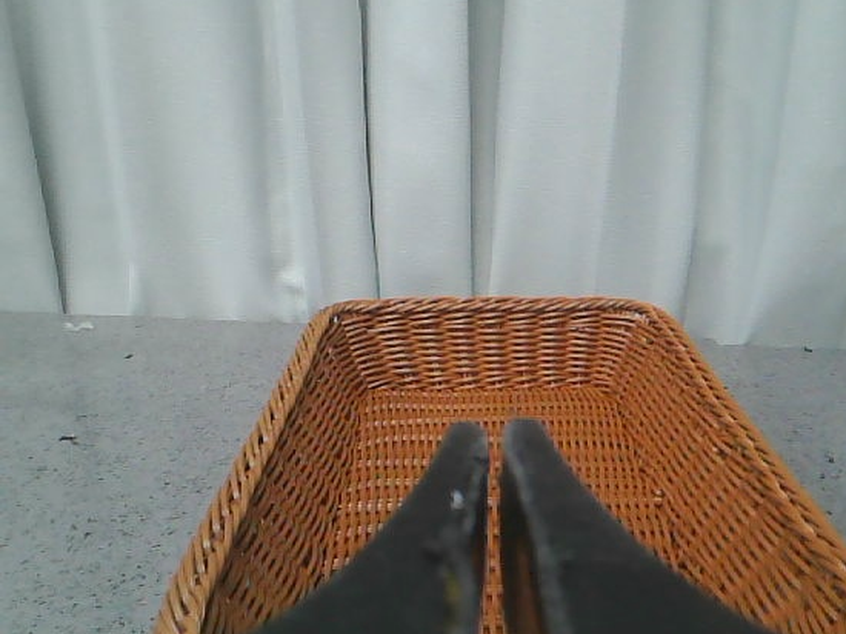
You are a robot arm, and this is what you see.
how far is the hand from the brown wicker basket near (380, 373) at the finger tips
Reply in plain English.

Roughly 41.6 cm.

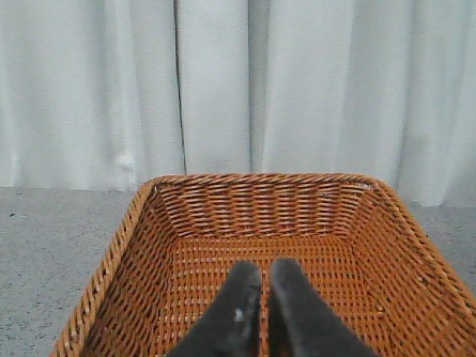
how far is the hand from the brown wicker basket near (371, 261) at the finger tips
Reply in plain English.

Roughly 35.5 cm.

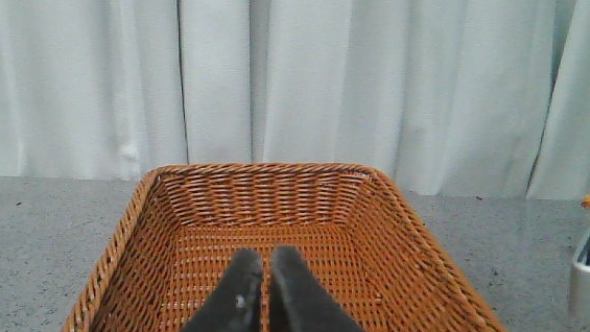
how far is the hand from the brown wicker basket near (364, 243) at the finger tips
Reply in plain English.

Roughly 36.8 cm.

